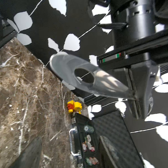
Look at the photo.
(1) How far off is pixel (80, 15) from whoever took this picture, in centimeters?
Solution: I'd estimate 47.3 centimeters.
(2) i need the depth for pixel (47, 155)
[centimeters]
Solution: 31.6 centimeters from the camera.
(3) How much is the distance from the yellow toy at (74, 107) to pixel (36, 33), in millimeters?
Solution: Approximately 442 millimeters.
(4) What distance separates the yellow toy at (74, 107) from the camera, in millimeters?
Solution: About 551 millimeters.
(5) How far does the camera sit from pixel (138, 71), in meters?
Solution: Roughly 0.131 meters.
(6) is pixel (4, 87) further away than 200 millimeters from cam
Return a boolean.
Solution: True
